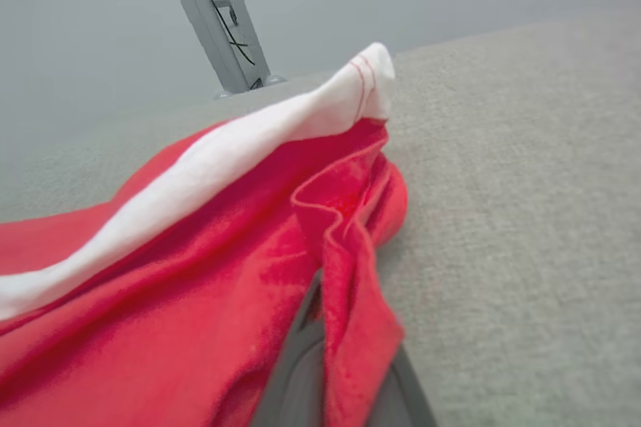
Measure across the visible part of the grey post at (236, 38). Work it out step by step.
True size ≈ 7.7 cm
Edges: (205, 52), (255, 31)
Apparent size = √((255 - 205)² + (52 - 31)²) = 54 px
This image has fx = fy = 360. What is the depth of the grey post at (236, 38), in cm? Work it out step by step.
Distance = focal length × true size / apparent size = 360 × 7.7 / 54 = 51.3 cm
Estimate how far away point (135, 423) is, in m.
0.09
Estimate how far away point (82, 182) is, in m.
0.20
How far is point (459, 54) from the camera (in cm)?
21.7
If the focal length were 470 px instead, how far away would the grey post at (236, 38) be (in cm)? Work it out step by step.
Distance = focal length × true size / apparent size = 470 × 7.7 / 54 = 67.0 cm
